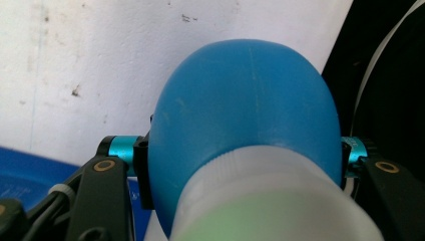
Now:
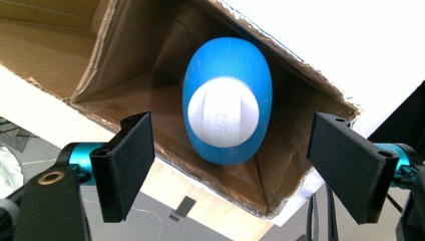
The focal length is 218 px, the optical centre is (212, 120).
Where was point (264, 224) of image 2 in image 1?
out of view
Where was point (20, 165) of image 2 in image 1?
out of view
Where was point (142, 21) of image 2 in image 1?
out of view
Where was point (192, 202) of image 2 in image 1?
out of view
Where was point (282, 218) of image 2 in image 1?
out of view
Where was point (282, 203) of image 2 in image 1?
out of view
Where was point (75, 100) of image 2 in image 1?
out of view
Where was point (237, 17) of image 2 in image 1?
out of view
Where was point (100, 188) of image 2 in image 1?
on the gripper
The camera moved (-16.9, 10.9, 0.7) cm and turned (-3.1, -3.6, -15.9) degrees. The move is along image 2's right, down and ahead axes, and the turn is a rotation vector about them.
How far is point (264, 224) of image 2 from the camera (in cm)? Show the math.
In image 1: out of view, so can't triangulate
Estimated depth ≈ 38.3 cm
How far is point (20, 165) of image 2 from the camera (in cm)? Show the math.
In image 1: out of view, so can't triangulate
Estimated depth ≈ 126.8 cm
